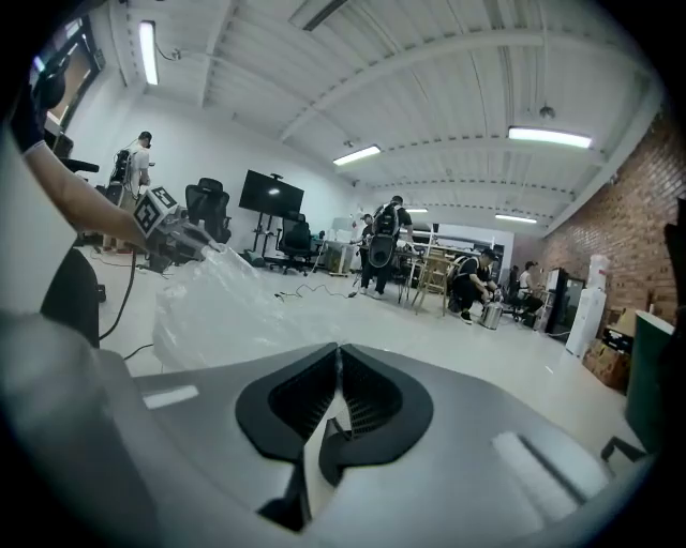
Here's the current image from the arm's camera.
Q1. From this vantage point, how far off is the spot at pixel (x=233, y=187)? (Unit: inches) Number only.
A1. 102.2

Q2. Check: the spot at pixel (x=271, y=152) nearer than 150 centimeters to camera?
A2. no

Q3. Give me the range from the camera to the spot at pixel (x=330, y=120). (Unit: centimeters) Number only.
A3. 233.8

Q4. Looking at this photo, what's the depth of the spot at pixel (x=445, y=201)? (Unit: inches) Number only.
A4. 175.6

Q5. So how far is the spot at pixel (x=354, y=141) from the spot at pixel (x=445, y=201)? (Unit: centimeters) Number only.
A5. 347.6

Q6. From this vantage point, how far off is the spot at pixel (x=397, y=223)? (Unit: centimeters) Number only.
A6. 208.0

